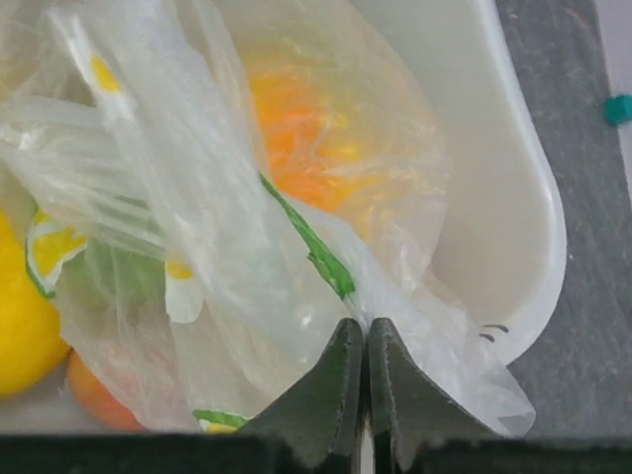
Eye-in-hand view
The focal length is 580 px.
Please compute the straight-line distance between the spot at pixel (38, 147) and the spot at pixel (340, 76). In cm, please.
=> 12.1 centimetres
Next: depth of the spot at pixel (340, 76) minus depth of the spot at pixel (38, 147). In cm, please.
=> 6.1 centimetres
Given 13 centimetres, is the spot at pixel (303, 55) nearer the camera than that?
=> No
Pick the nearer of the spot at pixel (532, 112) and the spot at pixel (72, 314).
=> The spot at pixel (72, 314)
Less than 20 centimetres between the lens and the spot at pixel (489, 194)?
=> No
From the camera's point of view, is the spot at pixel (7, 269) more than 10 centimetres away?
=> Yes
